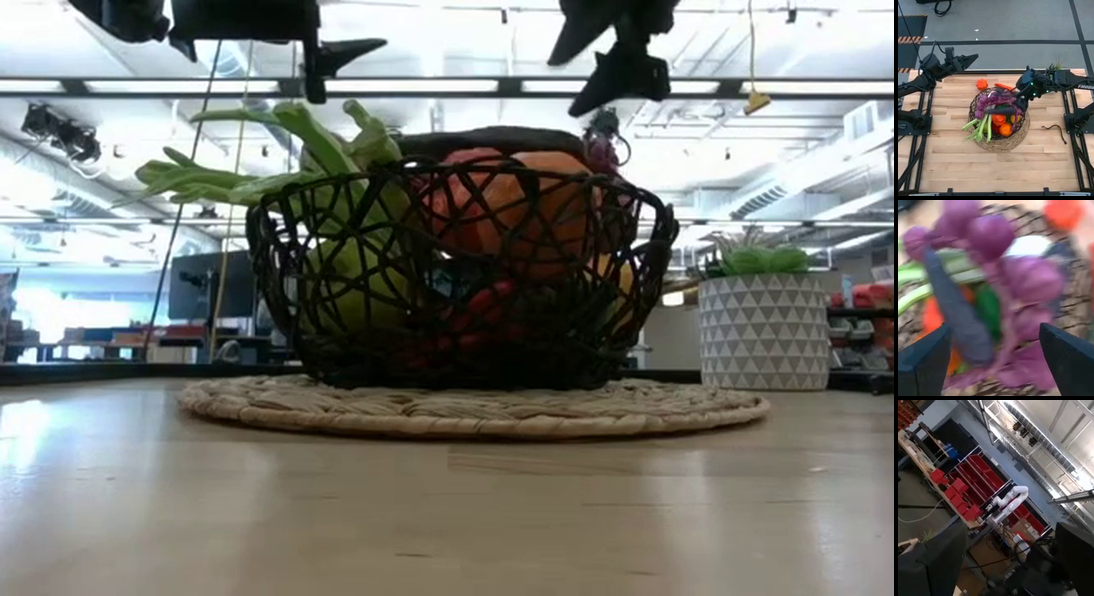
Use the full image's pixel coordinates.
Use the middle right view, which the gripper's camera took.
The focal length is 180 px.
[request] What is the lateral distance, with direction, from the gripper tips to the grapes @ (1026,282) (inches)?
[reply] 1.2 in right
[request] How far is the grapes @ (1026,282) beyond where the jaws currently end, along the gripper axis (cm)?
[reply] about 6.1 cm
